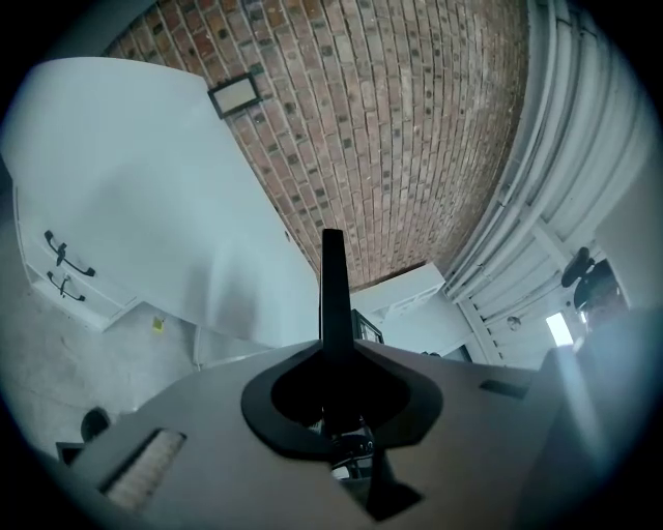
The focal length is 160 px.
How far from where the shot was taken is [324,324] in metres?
0.095

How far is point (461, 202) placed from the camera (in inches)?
40.70

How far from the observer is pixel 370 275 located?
153.3 cm

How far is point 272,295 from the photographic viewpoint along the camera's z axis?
40.2 cm

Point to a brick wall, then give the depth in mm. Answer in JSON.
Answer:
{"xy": [413, 124], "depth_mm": 531}

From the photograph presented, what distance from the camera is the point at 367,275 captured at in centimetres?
151.4

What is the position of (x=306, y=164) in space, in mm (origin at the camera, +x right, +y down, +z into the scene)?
(-120, -415, 590)

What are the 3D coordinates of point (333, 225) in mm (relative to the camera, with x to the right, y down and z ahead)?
(-9, -219, 898)

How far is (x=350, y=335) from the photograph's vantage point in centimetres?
9.3

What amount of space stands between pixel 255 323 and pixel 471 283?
251.0 cm

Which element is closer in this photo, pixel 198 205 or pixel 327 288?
pixel 327 288

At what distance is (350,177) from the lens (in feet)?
2.271

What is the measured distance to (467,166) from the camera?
76.0 cm

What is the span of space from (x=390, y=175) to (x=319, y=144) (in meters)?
0.398

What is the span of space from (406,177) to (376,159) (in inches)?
9.07

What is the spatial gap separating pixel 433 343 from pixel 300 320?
8.558 feet

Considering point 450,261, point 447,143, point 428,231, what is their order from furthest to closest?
point 450,261 > point 428,231 > point 447,143

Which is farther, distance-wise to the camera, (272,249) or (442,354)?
(442,354)
